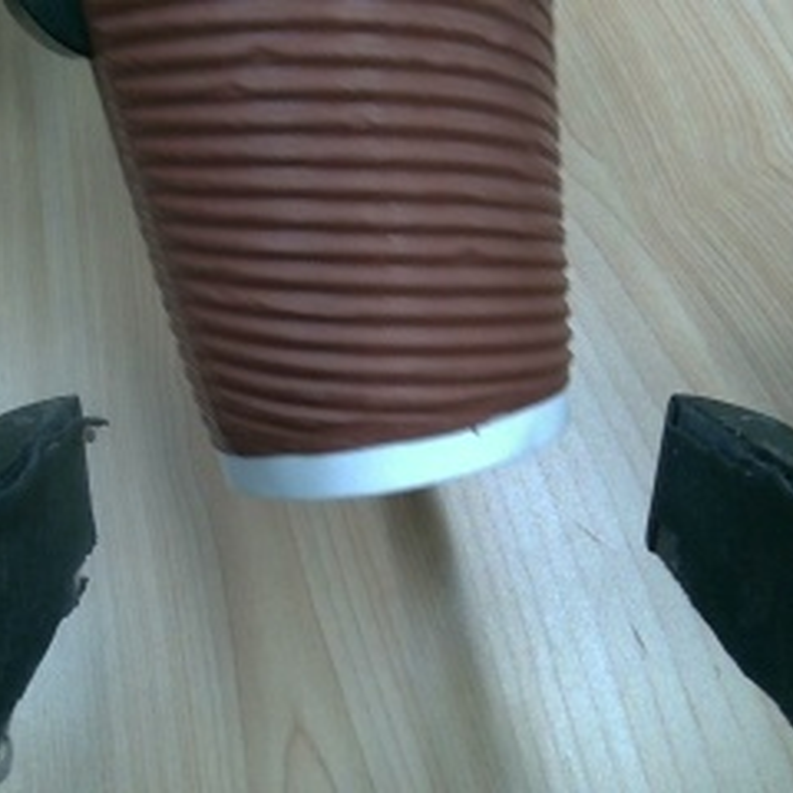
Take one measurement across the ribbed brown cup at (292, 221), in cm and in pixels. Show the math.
Physical size: about 5.9 cm
Endpoints: (148, 229), (560, 208)
Size in pixels = sqrt((560 - 148)^2 + (229 - 208)^2) = 413 px
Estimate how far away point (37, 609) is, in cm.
8.0
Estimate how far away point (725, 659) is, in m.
0.159
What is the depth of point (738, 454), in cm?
8.0
